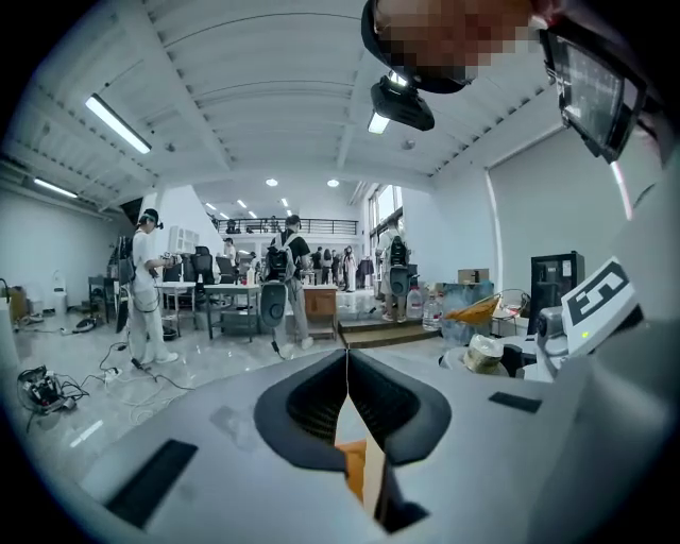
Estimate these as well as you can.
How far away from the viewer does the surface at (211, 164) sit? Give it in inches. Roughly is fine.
74

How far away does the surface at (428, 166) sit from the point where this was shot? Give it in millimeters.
2294

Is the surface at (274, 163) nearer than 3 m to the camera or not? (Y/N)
Y

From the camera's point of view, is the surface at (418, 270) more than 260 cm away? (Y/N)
Y

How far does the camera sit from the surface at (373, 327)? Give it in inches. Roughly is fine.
84

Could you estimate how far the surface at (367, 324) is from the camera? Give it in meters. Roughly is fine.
2.15

